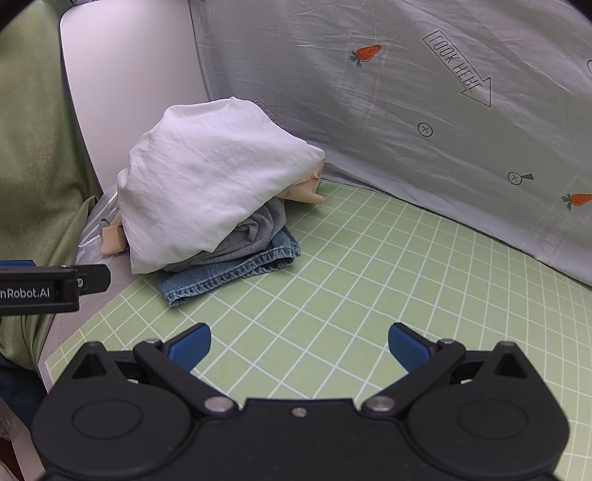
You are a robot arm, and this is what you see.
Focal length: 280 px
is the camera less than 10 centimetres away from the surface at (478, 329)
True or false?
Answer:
False
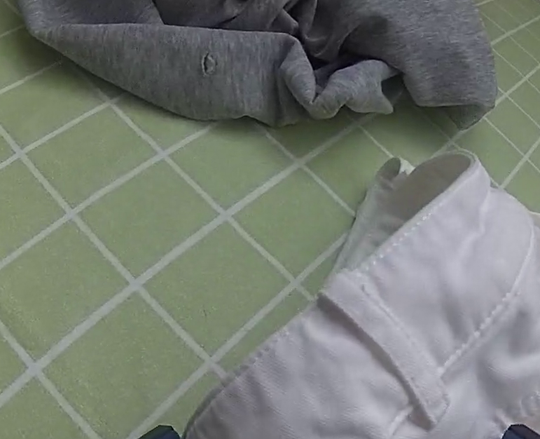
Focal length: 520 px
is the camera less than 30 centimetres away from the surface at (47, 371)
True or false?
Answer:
True
